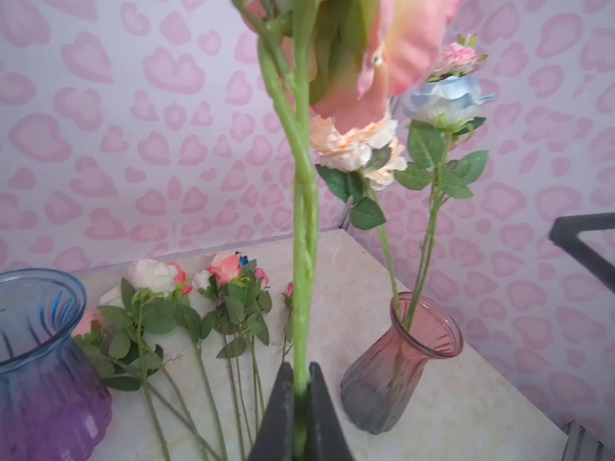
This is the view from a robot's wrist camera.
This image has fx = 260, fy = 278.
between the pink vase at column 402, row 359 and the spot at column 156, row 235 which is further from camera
The spot at column 156, row 235
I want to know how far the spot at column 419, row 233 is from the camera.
80.4 centimetres
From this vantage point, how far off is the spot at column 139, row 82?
43.0 centimetres
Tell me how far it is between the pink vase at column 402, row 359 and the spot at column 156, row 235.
55.4 centimetres
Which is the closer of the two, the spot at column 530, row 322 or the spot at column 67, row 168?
The spot at column 67, row 168
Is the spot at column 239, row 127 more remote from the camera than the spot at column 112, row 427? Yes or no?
Yes
